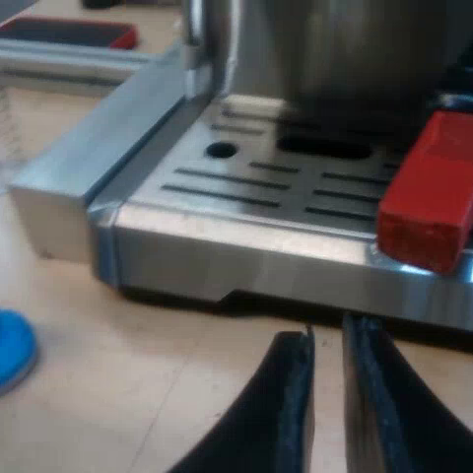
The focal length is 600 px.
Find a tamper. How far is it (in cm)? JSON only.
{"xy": [13, 346], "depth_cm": 29.2}
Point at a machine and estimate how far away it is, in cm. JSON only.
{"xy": [246, 251], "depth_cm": 28.9}
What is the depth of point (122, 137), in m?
0.373
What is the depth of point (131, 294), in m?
0.339
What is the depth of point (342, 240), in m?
0.284
